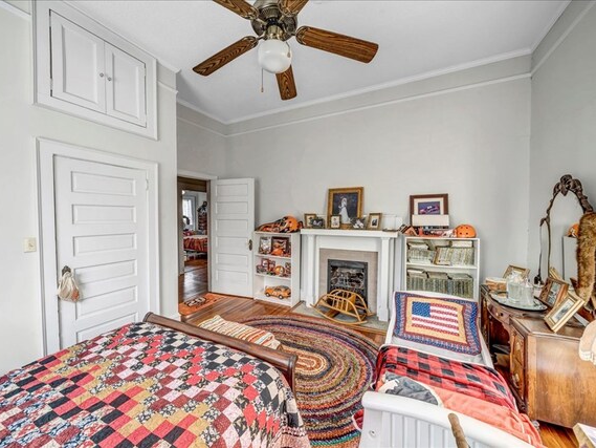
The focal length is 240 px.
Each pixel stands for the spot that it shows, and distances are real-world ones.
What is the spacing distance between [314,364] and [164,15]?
334 centimetres

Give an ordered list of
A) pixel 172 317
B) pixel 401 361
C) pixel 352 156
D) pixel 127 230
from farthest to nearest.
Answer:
pixel 352 156 > pixel 172 317 > pixel 127 230 > pixel 401 361

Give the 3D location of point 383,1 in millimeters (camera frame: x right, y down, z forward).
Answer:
(692, -1792, 1959)

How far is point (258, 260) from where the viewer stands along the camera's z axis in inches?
159

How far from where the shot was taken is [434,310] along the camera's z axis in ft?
6.68

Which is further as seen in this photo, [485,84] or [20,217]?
[485,84]

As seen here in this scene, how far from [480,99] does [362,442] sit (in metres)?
3.47

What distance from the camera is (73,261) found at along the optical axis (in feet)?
6.72

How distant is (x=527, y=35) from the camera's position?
2.36 metres

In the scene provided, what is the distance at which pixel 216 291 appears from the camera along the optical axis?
4284 millimetres

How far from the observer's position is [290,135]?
12.8ft

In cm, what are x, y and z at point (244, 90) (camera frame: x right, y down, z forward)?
(-75, -186, 339)

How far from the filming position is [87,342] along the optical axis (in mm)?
1471

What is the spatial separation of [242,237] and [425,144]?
9.82 ft

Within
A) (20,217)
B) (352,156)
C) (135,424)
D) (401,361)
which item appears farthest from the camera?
(352,156)

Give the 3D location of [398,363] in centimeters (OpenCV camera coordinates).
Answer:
(59, 81, 142)

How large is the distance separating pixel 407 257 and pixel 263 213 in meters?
2.38

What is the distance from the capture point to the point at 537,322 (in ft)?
5.18

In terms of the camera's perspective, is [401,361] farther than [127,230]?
No

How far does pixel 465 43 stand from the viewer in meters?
2.49

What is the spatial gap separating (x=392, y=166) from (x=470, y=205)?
1023 millimetres

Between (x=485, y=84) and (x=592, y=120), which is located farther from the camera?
(x=485, y=84)

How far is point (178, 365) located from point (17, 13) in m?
2.69
